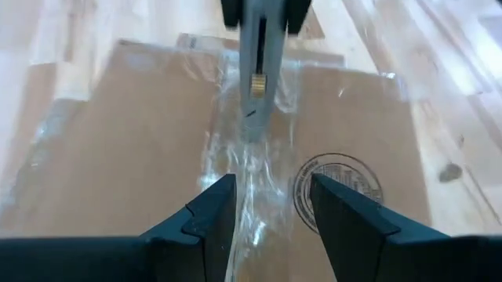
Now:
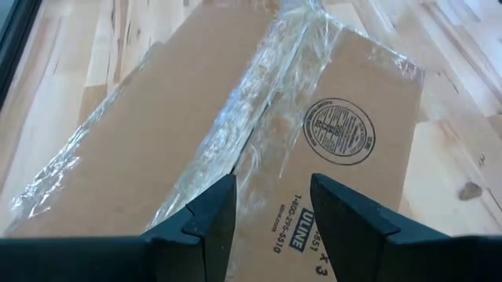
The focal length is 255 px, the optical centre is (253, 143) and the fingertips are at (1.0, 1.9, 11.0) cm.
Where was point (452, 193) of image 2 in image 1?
[433, 175]
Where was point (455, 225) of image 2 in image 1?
[435, 208]
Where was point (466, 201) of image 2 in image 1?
[446, 183]
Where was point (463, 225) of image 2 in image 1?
[442, 208]
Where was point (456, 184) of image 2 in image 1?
[436, 166]
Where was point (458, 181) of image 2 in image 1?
[439, 163]
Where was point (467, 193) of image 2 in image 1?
[448, 174]
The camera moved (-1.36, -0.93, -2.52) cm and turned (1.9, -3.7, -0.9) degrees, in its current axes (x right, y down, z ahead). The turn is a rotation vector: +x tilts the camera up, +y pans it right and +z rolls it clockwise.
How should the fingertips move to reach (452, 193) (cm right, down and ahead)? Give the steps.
Match in image 1: (433, 175)
Lens distortion: small
Without the rotation = (433, 175) rotated by (-1.9, 3.7, 0.9) degrees = (459, 189)
Disparity in x = 459 − 452 = 7 px, too small to triangulate
Estimated depth ≈ 26.2 cm
Right of the camera ≈ 20.8 cm
Down from the camera ≈ 5.2 cm
Offset = (right, down, depth) − fingertips = (20.8, 5.2, 26.2) − (1.0, 1.9, 11.0) = (19.8, 3.3, 15.2) cm
Would closing now pinch that exact spot? no
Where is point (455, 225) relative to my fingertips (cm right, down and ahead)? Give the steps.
Match in image 1: (435, 208)
Lens distortion: small
Without the rotation = (435, 208) rotated by (-1.9, 3.7, 0.9) degrees = (462, 224)
Disparity in x = 462 − 455 = 7 px, too small to triangulate
Estimated depth ≈ 24.7 cm
Right of the camera ≈ 19.9 cm
Down from the camera ≈ 8.2 cm
Offset = (right, down, depth) − fingertips = (19.9, 8.2, 24.7) − (1.0, 1.9, 11.0) = (18.9, 6.3, 13.7) cm
Would closing now pinch that exact spot? no
